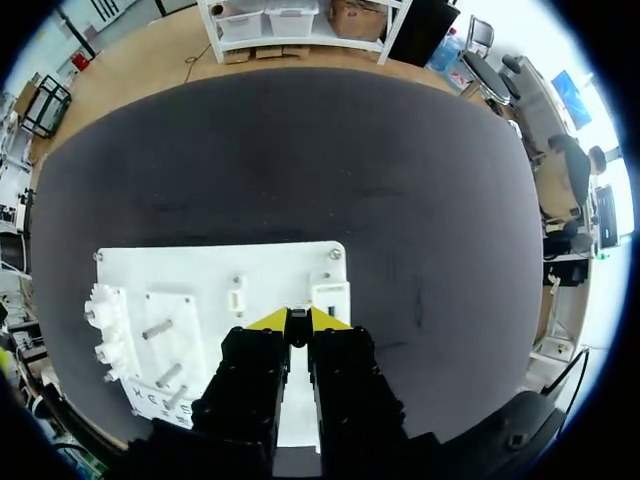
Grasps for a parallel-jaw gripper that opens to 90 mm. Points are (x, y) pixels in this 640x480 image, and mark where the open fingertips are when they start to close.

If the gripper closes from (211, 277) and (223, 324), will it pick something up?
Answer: No

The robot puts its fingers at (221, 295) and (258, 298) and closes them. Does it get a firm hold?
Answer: Yes

